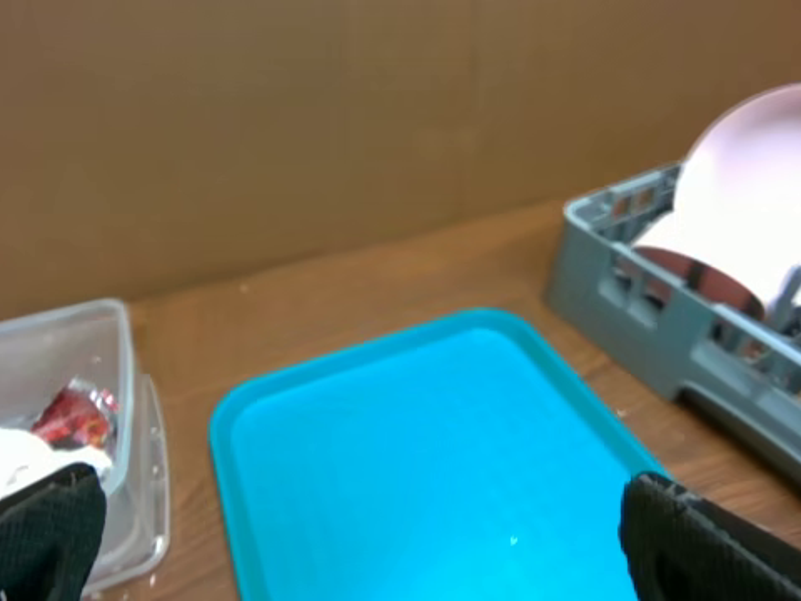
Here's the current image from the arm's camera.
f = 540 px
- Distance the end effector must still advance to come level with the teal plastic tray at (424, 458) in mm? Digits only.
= 261
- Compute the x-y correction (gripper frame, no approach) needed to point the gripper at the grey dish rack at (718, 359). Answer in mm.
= 269 right; 147 down
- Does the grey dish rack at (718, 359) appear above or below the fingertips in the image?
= Above.
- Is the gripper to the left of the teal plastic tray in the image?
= Yes.
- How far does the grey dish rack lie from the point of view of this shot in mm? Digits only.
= 410
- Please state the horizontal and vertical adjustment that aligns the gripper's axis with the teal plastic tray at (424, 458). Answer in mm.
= 47 right; 228 down
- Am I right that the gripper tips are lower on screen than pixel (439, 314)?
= Yes.
